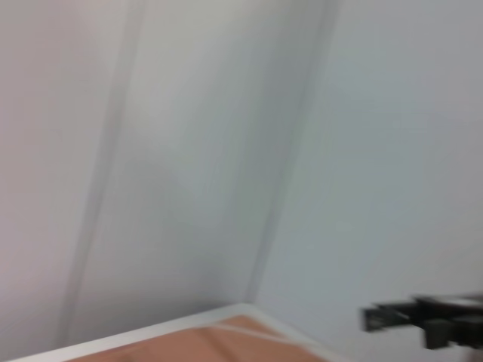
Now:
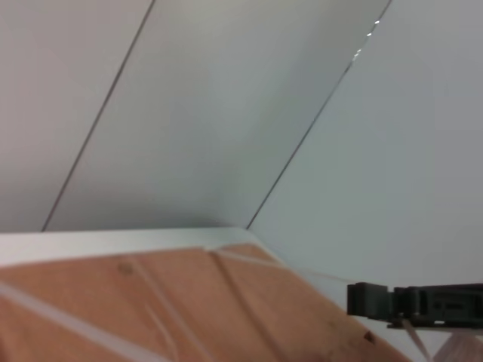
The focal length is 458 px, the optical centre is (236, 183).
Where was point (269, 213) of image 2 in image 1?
[263, 282]
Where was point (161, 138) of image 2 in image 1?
[148, 234]
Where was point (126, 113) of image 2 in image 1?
[113, 218]
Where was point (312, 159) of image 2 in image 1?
[292, 224]
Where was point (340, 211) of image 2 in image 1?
[328, 268]
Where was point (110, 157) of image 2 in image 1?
[104, 261]
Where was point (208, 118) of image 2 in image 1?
[188, 207]
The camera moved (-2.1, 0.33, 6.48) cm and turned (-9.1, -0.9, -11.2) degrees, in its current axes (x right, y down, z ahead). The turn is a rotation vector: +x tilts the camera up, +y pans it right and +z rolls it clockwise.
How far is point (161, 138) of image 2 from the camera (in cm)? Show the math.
Match in image 1: (148, 234)
Lens distortion: small
Without the rotation = (148, 234) rotated by (9.1, 0.9, 11.2) degrees = (154, 144)
Disparity in x = 154 - 161 = -7 px, too small to triangulate
Estimated depth ≈ 71.5 cm
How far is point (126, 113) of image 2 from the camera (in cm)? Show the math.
Match in image 1: (113, 218)
Lens distortion: small
Without the rotation = (113, 218) rotated by (9.1, 0.9, 11.2) degrees = (123, 122)
Disparity in y = 122 - 113 = 9 px, too small to triangulate
Estimated depth ≈ 65.8 cm
